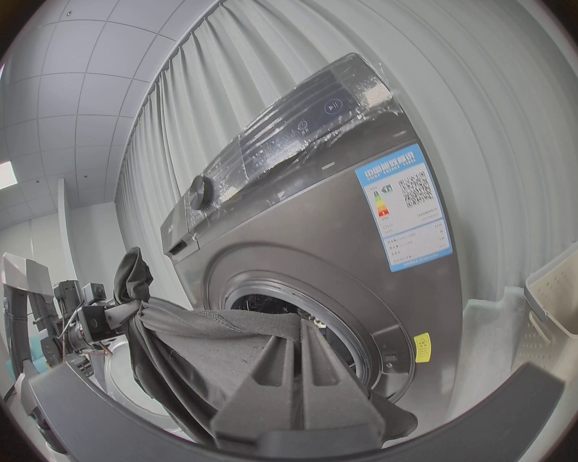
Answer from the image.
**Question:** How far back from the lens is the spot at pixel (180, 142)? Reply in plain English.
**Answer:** It's roughly 1071 millimeters from the lens.

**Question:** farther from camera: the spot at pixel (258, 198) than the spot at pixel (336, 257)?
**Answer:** Yes.

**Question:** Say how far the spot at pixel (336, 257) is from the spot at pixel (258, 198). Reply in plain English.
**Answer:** Roughly 118 millimeters in a straight line.

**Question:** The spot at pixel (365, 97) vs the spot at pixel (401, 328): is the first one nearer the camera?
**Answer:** Yes.

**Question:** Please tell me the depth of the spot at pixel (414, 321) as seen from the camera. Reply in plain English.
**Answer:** Maybe 148 millimeters.

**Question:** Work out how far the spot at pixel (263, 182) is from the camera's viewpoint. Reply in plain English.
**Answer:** Somewhere near 198 millimeters.

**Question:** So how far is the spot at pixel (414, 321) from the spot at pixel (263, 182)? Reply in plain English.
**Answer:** Around 245 millimeters, point to point.

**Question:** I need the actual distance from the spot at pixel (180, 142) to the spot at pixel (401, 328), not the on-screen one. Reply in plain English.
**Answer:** Approximately 1563 millimeters.

